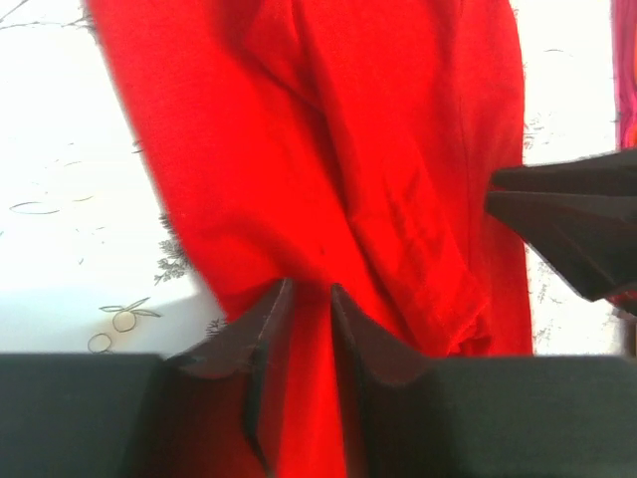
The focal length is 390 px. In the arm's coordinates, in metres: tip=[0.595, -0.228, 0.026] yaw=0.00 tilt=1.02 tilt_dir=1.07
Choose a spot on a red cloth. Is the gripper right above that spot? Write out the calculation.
Red cloth: at (325, 138)
Spot straight below the gripper: (307, 289)
Error right in the picture ≈ 0.008 m
Error up in the picture ≈ 0.059 m
Picture right, in the arm's axes = (cos(yaw), sin(yaw)) = (cos(0.00), sin(0.00)) = (1.000, 0.000)
Picture up, in the arm's axes = (-sin(yaw), cos(yaw)) = (0.000, 1.000)
Move = error right × picture right + error up × picture up = 0.008 × (1.000, 0.000) + 0.059 × (0.000, 1.000) = (0.008, 0.059) m
Target = tip + move = (0.595, -0.228) + (0.008, 0.059) = (0.603, -0.169) m
Distance to move = √(0.008² + 0.059²) = 0.060 m
Lined up (within 0.02 m)? 0.060 ≥ 0.02, so no
